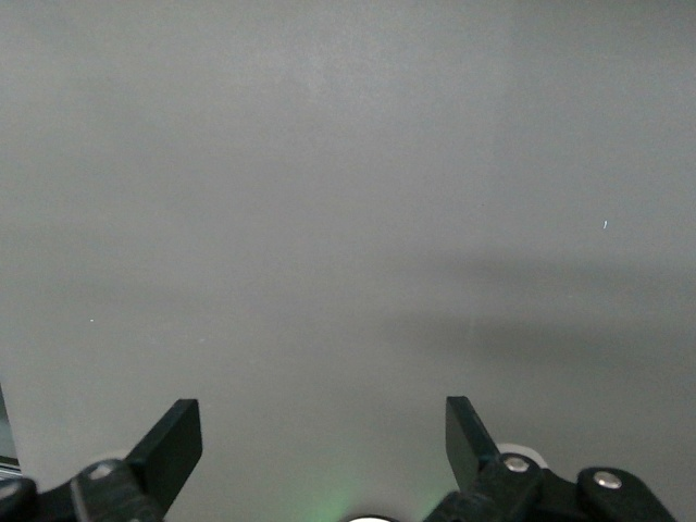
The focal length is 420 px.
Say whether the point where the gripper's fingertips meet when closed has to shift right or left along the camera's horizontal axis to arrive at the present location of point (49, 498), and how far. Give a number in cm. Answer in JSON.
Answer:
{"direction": "left", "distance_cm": 6.4}

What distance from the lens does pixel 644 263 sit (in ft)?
1.567

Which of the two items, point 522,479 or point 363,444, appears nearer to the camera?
point 522,479

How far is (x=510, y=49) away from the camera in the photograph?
0.446 metres

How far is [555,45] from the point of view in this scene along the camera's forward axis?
0.437 metres

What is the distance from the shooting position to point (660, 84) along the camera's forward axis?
1.408 feet

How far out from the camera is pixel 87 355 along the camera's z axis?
2.191 ft

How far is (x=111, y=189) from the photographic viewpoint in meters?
0.580

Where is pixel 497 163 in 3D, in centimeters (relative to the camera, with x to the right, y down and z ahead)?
(16.6, -11.6, 47.9)

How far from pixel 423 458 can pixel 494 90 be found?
49.3 cm

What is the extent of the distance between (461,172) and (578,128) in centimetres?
12.9

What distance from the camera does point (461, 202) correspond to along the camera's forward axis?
498mm

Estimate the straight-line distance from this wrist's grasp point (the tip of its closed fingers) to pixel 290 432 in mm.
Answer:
513

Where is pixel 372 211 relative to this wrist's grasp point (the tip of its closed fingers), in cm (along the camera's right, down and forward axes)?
(3.6, -12.9, 35.6)

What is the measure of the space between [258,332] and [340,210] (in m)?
0.214

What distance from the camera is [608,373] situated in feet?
1.703

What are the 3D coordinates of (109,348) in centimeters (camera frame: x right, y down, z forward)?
(-38.0, 13.0, 65.6)

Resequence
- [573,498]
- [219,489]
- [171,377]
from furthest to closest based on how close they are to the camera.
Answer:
[219,489], [171,377], [573,498]

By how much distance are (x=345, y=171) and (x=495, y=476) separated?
445 millimetres

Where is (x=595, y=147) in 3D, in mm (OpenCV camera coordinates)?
(266, -129, 455)

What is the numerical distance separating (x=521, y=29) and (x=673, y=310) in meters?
0.361

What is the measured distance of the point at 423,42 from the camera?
18.09 inches

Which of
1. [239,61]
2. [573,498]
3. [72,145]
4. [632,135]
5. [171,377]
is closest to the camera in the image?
[573,498]

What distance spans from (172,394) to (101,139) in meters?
0.387

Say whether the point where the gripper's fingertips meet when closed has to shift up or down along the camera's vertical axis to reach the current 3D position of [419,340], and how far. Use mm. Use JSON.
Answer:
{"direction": "down", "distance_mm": 37}

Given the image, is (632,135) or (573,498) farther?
(632,135)

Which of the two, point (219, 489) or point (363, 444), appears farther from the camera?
point (219, 489)
